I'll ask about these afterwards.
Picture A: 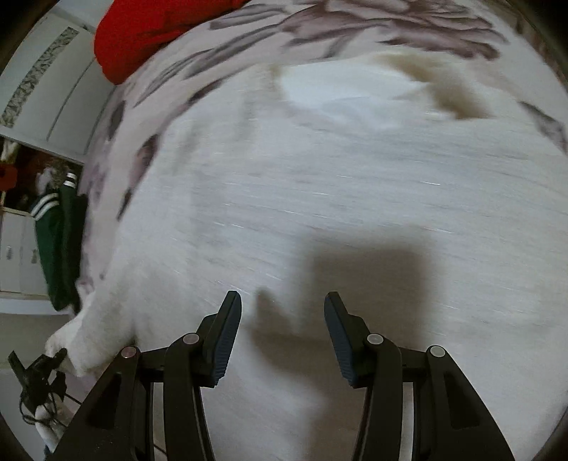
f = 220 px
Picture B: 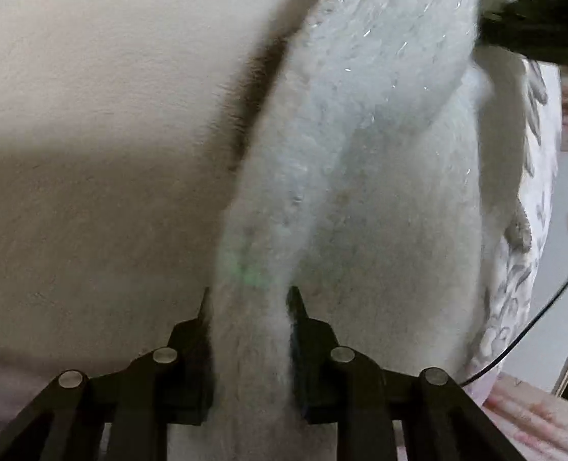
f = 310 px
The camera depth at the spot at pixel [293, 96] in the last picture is 9.7cm.
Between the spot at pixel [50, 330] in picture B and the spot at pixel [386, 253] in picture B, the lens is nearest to the spot at pixel [50, 330] in picture B.
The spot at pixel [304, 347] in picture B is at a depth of 8.3cm.
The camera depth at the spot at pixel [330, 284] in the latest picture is 12.7cm.
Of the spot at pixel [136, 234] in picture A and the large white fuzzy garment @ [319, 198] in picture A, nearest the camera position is the large white fuzzy garment @ [319, 198] in picture A.
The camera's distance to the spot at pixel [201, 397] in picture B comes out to 6.6cm.
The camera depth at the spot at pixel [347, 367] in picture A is 6.8cm.
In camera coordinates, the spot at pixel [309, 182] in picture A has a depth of 12.6cm.
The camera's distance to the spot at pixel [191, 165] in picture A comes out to 17.2cm.
